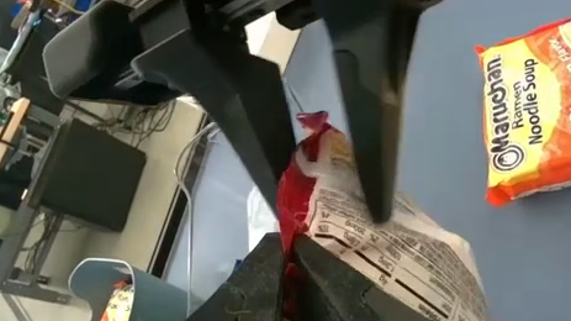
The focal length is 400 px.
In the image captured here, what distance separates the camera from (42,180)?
2317 millimetres

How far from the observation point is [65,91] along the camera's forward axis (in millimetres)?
151

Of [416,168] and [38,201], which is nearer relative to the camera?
[416,168]

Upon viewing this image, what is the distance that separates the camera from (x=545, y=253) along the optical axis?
0.275 meters

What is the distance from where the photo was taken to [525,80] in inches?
11.90

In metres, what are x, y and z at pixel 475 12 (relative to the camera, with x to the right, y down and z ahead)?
(0.179, -0.139, 0.401)

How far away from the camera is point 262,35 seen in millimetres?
544

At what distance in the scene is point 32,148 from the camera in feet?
9.323

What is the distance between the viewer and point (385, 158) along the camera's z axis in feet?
0.394

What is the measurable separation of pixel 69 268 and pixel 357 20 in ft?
11.158

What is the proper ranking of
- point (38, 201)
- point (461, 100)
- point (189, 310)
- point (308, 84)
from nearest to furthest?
point (461, 100) < point (189, 310) < point (308, 84) < point (38, 201)

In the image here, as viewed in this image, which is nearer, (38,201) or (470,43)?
(470,43)

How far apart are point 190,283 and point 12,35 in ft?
10.499

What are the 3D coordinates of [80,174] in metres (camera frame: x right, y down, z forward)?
(-1.328, 0.091, 2.475)

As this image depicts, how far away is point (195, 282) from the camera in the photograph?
50.4 cm

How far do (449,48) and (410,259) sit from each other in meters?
0.335

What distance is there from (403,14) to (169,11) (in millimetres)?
77

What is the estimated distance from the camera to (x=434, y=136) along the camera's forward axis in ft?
1.212

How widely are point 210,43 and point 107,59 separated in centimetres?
4.2

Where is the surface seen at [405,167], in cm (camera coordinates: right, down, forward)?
(10.8, 0.7, 37.5)

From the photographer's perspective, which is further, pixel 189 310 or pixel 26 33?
pixel 26 33

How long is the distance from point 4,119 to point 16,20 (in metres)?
0.792

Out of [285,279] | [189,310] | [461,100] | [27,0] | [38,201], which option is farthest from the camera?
[27,0]
